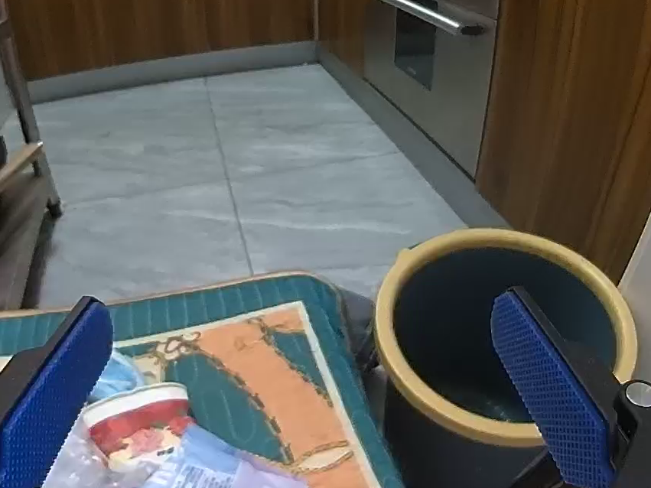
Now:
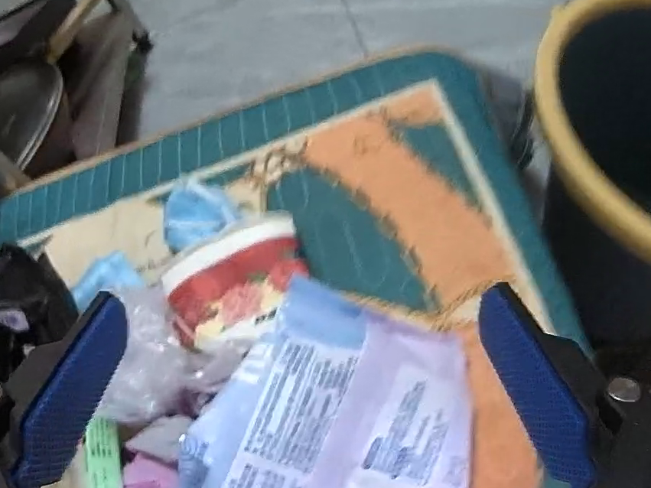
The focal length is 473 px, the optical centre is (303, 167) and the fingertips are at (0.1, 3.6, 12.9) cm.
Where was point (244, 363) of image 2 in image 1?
[156, 473]
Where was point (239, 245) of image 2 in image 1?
[145, 400]
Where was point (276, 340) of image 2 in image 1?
[178, 462]
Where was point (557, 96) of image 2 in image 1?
[392, 320]
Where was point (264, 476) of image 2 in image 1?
out of view
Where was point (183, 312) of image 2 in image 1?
[100, 442]
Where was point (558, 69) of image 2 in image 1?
[396, 299]
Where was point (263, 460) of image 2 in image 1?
out of view
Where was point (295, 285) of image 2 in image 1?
[189, 431]
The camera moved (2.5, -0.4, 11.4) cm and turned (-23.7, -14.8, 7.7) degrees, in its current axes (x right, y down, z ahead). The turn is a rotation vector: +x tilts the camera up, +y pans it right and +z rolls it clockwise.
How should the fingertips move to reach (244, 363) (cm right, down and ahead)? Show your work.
Same point in image 1: (156, 473)
Lens distortion: too large to triangulate
Depth: about 18.8 cm
Right of the camera: about -2.5 cm
Down from the camera: about 8.4 cm
From the fingertips = (right, down, depth) - fingertips = (-2.5, 8.4, 18.8) - (0.1, 3.6, 12.9) = (-2.6, 4.8, 5.9) cm
Between the fingers? no
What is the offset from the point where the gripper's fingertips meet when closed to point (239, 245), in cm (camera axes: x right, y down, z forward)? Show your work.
Same point in image 1: (145, 400)
Lens distortion: too large to triangulate
Depth: about 27.7 cm
Right of the camera: about -3.9 cm
Down from the camera: about 4.6 cm
From the fingertips = (right, down, depth) - fingertips = (-3.9, 4.6, 27.7) - (0.1, 3.6, 12.9) = (-4.0, 1.0, 14.8) cm
Between the fingers? no
